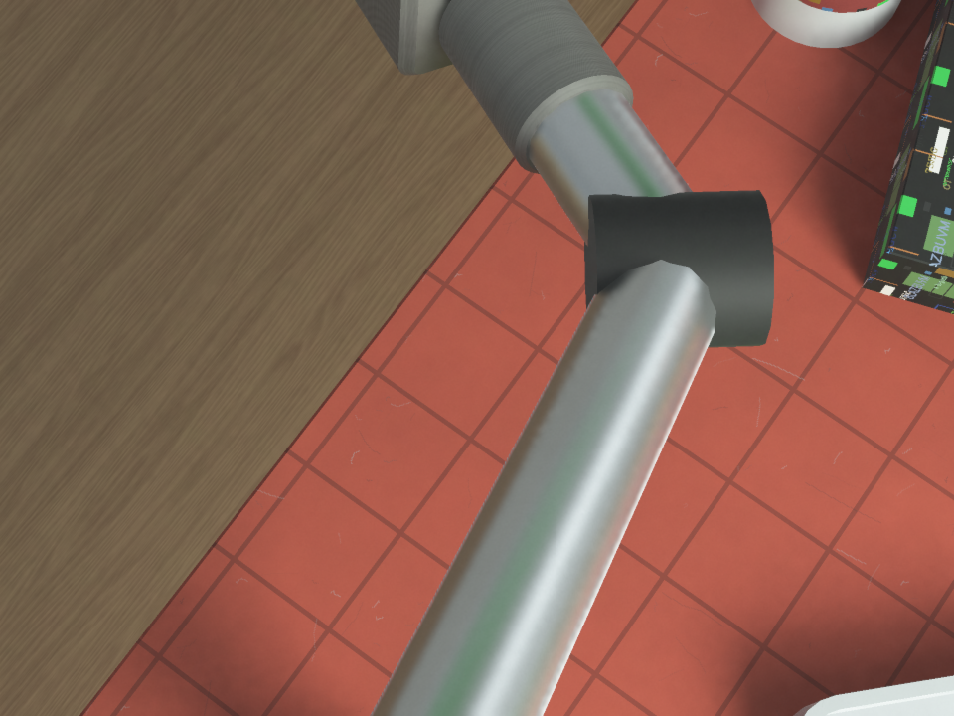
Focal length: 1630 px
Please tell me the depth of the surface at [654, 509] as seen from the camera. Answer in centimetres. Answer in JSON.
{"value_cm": 82.3}
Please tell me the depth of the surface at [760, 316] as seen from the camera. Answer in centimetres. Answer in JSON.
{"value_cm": 54.6}
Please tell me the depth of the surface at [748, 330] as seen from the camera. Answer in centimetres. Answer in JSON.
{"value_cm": 55.0}
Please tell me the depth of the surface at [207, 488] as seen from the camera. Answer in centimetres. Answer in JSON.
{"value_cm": 160.8}
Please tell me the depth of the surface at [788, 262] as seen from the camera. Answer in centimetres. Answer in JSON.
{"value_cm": 86.1}
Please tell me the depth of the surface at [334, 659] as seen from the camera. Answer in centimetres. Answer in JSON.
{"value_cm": 80.2}
